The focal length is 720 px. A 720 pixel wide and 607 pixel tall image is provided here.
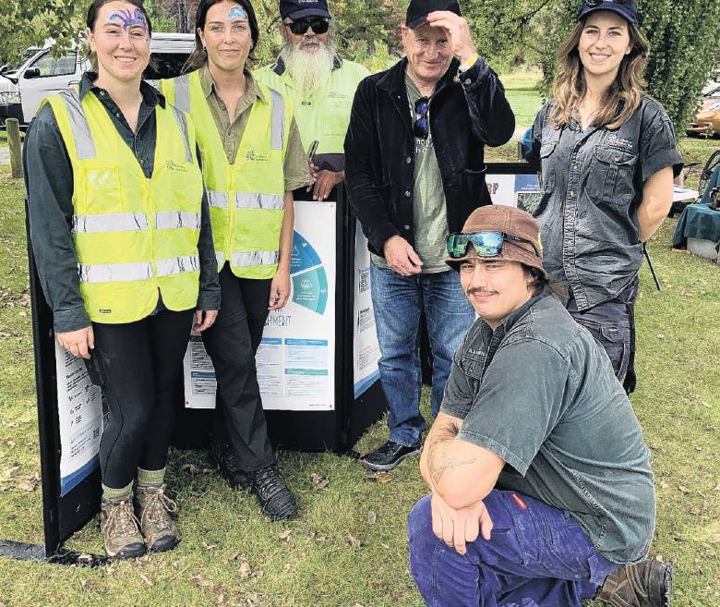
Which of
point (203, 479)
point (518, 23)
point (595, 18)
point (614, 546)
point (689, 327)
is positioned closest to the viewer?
point (614, 546)

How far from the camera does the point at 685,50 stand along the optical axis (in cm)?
984

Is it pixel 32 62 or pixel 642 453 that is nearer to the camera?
pixel 642 453

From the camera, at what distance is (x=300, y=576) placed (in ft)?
9.96

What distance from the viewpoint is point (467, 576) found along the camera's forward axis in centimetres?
226

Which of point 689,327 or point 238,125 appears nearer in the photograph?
point 238,125

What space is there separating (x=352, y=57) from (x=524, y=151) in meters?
14.2

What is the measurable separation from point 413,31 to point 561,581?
7.49 feet

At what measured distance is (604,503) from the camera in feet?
7.22

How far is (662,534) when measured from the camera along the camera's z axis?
3355mm

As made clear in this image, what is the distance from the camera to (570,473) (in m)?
2.21

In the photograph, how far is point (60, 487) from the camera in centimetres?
306

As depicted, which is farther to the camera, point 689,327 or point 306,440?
point 689,327

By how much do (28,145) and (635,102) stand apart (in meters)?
2.33

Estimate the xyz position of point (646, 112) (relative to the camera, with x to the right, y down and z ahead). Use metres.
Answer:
(1.15, -0.77, 2.90)

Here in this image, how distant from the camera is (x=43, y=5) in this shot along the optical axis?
6830 millimetres

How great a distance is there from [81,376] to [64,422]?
0.67 ft

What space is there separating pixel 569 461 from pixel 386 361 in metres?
1.65

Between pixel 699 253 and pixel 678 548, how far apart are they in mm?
6153

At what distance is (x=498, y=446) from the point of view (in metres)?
2.00

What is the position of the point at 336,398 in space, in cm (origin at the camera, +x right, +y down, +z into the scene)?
(-13, 51, 390)

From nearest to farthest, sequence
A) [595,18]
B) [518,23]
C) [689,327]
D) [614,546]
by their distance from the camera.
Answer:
[614,546] → [595,18] → [689,327] → [518,23]

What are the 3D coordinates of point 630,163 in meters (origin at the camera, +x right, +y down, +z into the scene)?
(1.08, -0.56, 2.90)
